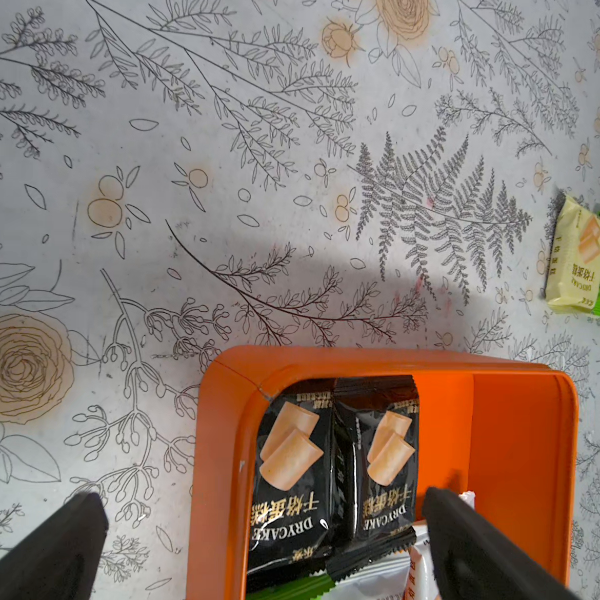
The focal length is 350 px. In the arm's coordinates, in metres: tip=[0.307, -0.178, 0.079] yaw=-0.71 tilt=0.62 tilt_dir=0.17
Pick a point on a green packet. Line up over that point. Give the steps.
Green packet: pixel (293, 597)
Going straight down, the gripper lands at: (237, 481)
Gap right in the image ≈ 0.033 m
Gap up in the image ≈ -0.060 m
Image right, in the arm's axes = (cos(yaw), sin(yaw)) = (cos(-0.71), sin(-0.71)) = (0.758, -0.652)
Image up, in the arm's axes = (-sin(yaw), cos(yaw)) = (0.652, 0.758)
Move = gap right × image right + gap up × image up = 0.033 × (0.758, -0.652) + (-0.060) × (0.652, 0.758) = (-0.014, -0.067) m
New position = tip + move = (0.307, -0.178) + (-0.014, -0.067) = (0.293, -0.245) m
Length of the move = √((-0.014)² + (-0.067)²) = 0.068 m
Lined up already (within 0.02 m)? 0.068 ≥ 0.02, so no
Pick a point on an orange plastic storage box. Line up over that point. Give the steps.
Orange plastic storage box: pixel (498, 421)
Going straight down, the gripper lands at: (237, 481)
Gap right in the image ≈ 0.186 m
Gap up in the image ≈ -0.017 m (measured in the arm's xy plane; from this camera angle, the point appears above the landing spot)
Image right, in the arm's axes = (cos(yaw), sin(yaw)) = (cos(-0.71), sin(-0.71)) = (0.758, -0.652)
Image up, in the arm's axes = (-sin(yaw), cos(yaw)) = (0.652, 0.758)
Move = gap right × image right + gap up × image up = 0.186 × (0.758, -0.652) + (-0.017) × (0.652, 0.758) = (0.130, -0.134) m
New position = tip + move = (0.307, -0.178) + (0.130, -0.134) = (0.437, -0.312) m
Length of the move = √(0.130² + (-0.134)²) = 0.187 m
Lined up already (within 0.02 m)? 0.187 ≥ 0.02, so no
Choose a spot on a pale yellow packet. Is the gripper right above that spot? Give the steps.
Pale yellow packet: pixel (570, 287)
Going straight down, the gripper lands at: (237, 481)
Gap right in the image ≈ 0.272 m
Gap up in the image ≈ 0.062 m
Image right, in the arm's axes = (cos(yaw), sin(yaw)) = (cos(-0.71), sin(-0.71)) = (0.758, -0.652)
Image up, in the arm's axes = (-sin(yaw), cos(yaw)) = (0.652, 0.758)
Move = gap right × image right + gap up × image up = 0.272 × (0.758, -0.652) + 0.062 × (0.652, 0.758) = (0.247, -0.130) m
New position = tip + move = (0.307, -0.178) + (0.247, -0.130) = (0.554, -0.308) m
Length of the move = √(0.247² + (-0.130)²) = 0.279 m
Lined up (within 0.02 m)? 0.279 ≥ 0.02, so no
